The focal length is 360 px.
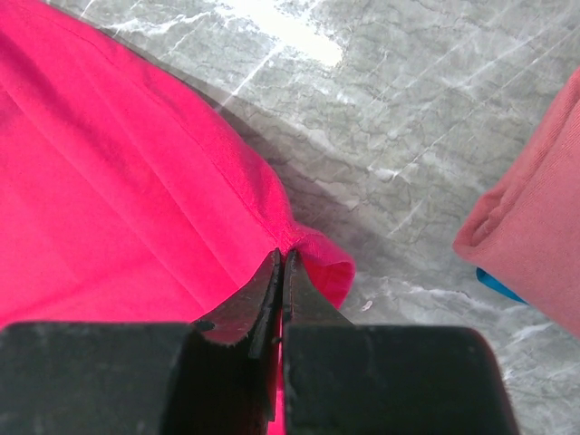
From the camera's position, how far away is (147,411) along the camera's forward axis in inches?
1.15

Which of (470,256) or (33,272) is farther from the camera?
(33,272)

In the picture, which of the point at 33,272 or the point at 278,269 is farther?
the point at 33,272

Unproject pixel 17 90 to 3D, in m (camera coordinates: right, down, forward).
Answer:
(-0.191, -0.086, 0.241)

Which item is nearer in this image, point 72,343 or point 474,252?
point 72,343

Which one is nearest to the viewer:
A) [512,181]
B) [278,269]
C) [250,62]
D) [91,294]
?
[278,269]

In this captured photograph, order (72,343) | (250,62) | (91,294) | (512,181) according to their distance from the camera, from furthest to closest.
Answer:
(91,294) → (250,62) → (512,181) → (72,343)

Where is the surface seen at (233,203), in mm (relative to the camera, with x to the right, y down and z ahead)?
(-36, -7, 202)

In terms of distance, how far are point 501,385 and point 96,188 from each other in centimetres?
27.1

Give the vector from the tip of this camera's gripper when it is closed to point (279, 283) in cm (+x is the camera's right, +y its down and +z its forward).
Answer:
(0.0, 0.2, -4.0)

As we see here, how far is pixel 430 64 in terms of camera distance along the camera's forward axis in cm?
18.3

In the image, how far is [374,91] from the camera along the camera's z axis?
0.193 meters

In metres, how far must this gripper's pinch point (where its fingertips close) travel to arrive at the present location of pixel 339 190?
0.077

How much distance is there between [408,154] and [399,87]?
0.036m

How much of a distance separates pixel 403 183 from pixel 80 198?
227mm

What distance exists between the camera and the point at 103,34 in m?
0.224

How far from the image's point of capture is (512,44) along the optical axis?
17.1 cm

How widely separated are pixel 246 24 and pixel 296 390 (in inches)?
8.44

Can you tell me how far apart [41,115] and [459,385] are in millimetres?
297

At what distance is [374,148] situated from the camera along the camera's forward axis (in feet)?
0.658

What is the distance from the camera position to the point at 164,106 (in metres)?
0.209

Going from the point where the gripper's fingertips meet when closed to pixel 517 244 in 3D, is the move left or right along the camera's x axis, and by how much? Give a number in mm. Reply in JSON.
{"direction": "right", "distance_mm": 91}

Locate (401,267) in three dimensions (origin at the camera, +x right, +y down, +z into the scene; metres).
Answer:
(0.062, 0.031, 0.214)

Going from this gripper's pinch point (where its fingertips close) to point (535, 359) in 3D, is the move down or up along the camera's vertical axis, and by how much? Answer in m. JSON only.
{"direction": "down", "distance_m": 0.065}

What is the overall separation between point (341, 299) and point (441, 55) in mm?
139

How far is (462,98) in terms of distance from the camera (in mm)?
183

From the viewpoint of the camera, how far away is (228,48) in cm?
20.9
